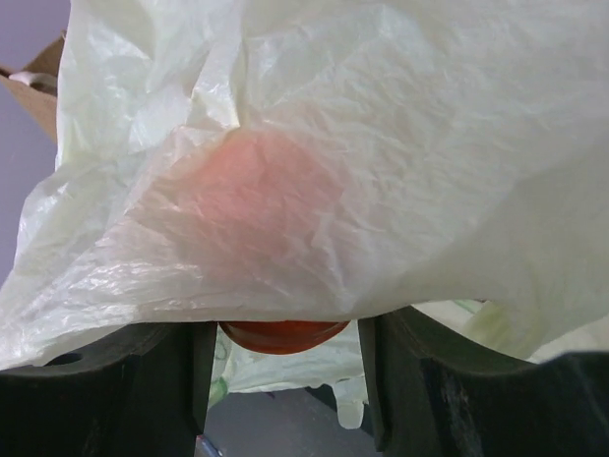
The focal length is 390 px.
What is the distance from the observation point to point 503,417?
3.6 centimetres

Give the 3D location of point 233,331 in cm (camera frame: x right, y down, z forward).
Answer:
(-2.1, 3.1, 11.4)

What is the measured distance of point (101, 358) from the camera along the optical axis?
2.76 inches

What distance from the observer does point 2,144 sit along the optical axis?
2.123 feet

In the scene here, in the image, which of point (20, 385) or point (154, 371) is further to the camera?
point (154, 371)

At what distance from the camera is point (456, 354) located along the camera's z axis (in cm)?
7.2

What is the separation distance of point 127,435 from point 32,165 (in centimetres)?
78.2

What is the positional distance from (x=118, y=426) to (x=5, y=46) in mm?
798

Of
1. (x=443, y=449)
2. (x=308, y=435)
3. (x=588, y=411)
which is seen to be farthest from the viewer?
(x=308, y=435)

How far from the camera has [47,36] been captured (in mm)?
659

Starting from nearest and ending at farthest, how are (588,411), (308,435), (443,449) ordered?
(588,411) → (443,449) → (308,435)

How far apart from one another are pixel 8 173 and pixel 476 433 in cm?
82.1

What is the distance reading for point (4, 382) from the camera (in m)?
0.038

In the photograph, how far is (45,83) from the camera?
45.7 cm

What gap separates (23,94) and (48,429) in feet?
1.779

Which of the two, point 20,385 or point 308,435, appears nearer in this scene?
point 20,385

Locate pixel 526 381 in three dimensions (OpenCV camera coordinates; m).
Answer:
(0.019, 0.013, 0.032)

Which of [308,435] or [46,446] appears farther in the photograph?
[308,435]

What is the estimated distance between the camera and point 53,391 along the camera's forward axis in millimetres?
45

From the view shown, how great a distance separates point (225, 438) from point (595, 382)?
94.9 cm

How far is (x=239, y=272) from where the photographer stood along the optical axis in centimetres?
10.2

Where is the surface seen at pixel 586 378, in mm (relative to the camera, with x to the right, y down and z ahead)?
(24, 13, 32)
